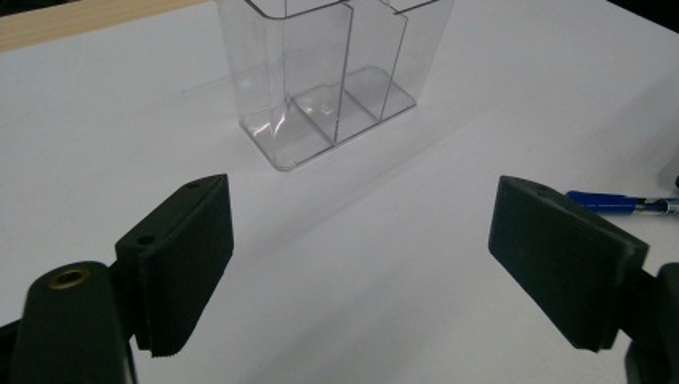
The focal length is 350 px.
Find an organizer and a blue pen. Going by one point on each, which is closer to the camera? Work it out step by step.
Organizer: pixel (330, 60), depth: about 17.6 cm
Blue pen: pixel (602, 204), depth: about 22.3 cm
Comparison: 17.6 < 22.3
Answer: organizer
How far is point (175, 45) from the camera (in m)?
0.29
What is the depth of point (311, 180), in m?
0.22
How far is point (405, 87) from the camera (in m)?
0.24
